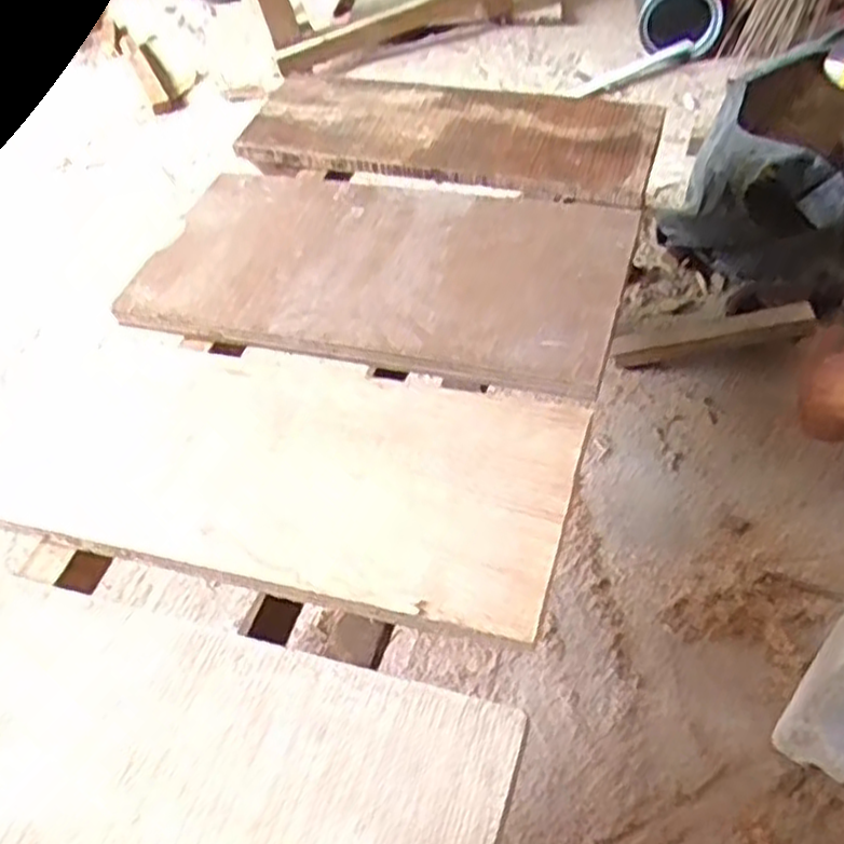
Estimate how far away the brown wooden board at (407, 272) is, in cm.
57.2
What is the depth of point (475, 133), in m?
0.66
